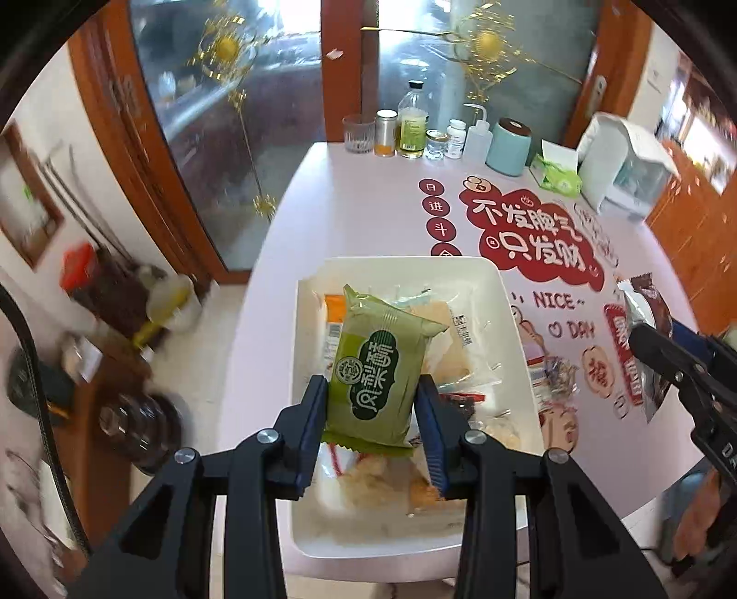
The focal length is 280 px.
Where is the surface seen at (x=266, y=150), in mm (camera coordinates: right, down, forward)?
(-298, -484, 710)

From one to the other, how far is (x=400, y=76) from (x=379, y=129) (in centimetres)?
16.5

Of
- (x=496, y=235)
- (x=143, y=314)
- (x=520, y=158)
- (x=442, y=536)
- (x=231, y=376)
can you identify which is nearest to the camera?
(x=442, y=536)

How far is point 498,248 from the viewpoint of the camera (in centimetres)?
46.4

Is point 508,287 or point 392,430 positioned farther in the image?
point 508,287

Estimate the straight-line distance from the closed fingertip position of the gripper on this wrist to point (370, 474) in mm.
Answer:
181

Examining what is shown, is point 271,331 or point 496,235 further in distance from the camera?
point 496,235

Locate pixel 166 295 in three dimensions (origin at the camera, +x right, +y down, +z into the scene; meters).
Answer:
(-0.926, -0.078, 1.078)

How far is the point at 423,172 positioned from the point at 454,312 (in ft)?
1.218

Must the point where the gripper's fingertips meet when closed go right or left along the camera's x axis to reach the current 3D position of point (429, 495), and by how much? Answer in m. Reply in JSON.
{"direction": "right", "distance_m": 0.063}

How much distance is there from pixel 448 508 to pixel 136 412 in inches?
40.52

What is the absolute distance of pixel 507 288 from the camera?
0.419 m

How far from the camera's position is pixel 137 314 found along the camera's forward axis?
3.127 feet

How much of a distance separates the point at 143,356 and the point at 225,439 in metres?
0.961

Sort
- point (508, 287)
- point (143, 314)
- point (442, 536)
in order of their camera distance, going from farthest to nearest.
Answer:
point (143, 314) → point (508, 287) → point (442, 536)

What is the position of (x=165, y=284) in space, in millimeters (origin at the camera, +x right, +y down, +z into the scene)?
(-954, -132, 1092)

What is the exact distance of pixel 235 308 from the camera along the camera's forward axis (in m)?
1.239

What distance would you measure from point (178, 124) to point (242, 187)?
13.06 inches

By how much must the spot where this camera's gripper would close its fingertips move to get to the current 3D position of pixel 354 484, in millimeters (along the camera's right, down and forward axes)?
(-12, 142, 123)

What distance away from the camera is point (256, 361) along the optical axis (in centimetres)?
35.2

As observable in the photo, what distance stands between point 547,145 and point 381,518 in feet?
2.803

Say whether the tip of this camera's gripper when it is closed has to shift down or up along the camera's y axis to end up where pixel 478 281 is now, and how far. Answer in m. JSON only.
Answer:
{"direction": "up", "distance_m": 0.076}

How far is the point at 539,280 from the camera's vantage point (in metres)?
0.430

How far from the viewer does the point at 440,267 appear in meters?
0.343

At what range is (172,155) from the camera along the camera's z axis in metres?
0.674

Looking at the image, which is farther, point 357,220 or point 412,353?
point 357,220

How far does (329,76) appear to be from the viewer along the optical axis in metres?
0.489
